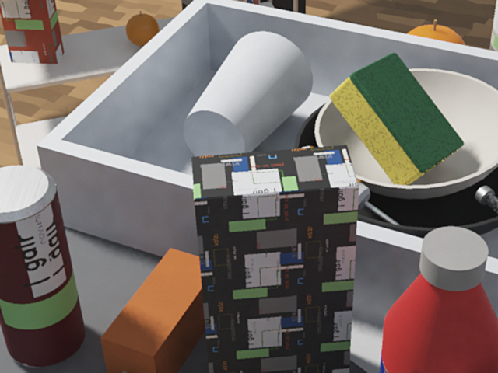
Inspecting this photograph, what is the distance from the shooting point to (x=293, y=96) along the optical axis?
787 millimetres

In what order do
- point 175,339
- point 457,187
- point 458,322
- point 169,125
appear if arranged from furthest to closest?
point 169,125 > point 457,187 > point 175,339 > point 458,322

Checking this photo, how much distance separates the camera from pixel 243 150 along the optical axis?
740 millimetres

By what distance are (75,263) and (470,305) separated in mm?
353

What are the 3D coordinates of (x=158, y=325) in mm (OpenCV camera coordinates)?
(-57, 88, 594)

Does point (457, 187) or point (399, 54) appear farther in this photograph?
point (399, 54)

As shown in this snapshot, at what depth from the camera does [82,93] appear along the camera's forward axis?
2.006 m

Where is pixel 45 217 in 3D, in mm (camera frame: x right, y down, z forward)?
(-120, 19, 554)

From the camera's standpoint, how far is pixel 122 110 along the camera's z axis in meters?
0.770

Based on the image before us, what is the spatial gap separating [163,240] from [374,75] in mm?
199

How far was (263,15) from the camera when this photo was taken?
84.2 cm

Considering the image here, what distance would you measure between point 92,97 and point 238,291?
27.0cm

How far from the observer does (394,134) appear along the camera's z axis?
68.5cm

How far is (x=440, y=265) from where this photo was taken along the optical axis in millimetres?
424

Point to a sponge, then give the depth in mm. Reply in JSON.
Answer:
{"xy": [396, 120], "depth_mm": 689}

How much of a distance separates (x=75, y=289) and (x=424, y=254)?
0.872 feet

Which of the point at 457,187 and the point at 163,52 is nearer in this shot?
the point at 457,187

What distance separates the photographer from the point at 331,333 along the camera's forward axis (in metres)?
0.564

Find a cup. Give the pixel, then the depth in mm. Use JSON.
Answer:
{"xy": [249, 95], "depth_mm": 748}
